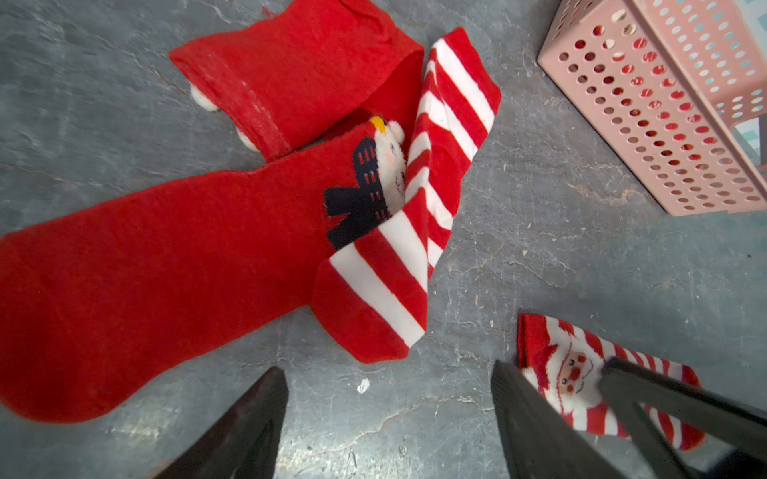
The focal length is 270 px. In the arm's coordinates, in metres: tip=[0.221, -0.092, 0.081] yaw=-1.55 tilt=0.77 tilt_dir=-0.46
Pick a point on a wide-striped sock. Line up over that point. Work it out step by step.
Wide-striped sock: at (368, 298)
Where the gripper would land: (340, 348)
Offset right in the picture ≈ 0.011 m
Offset up in the picture ≈ 0.027 m
Picture right, in the arm's axes = (cos(yaw), sin(yaw)) = (cos(-1.55), sin(-1.55)) = (0.021, -1.000)
Picture up, in the arm's axes = (-sin(yaw), cos(yaw)) = (1.000, 0.021)
Move = offset right × picture right + offset up × picture up = 0.011 × (0.021, -1.000) + 0.027 × (1.000, 0.021) = (0.027, -0.010) m
Target = tip + move = (0.221, -0.092) + (0.027, -0.010) = (0.248, -0.102) m
Distance to move = √(0.027² + (-0.010)²) = 0.029 m
Lined up already (within 0.02 m)? 0.029 ≥ 0.02, so no
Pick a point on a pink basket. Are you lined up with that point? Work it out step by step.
Pink basket: at (645, 95)
Where the gripper would land: (340, 348)
Offset right in the picture ≈ 0.269 m
Offset up in the picture ≈ 0.195 m
Picture right, in the arm's axes = (cos(yaw), sin(yaw)) = (cos(-1.55), sin(-1.55)) = (0.021, -1.000)
Picture up, in the arm's axes = (-sin(yaw), cos(yaw)) = (1.000, 0.021)
Move = offset right × picture right + offset up × picture up = 0.269 × (0.021, -1.000) + 0.195 × (1.000, 0.021) = (0.201, -0.265) m
Target = tip + move = (0.221, -0.092) + (0.201, -0.265) = (0.422, -0.357) m
Distance to move = √(0.201² + (-0.265)²) = 0.333 m
Lined up (within 0.02 m)? 0.333 ≥ 0.02, so no
